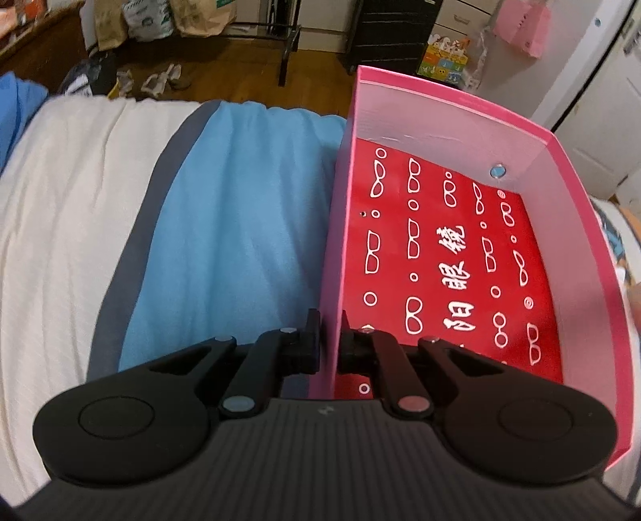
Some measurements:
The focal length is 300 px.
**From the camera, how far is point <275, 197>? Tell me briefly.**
Close to 25.2cm.

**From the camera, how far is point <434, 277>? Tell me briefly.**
Close to 22.2cm.

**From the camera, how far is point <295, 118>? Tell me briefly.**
Close to 31.0cm.

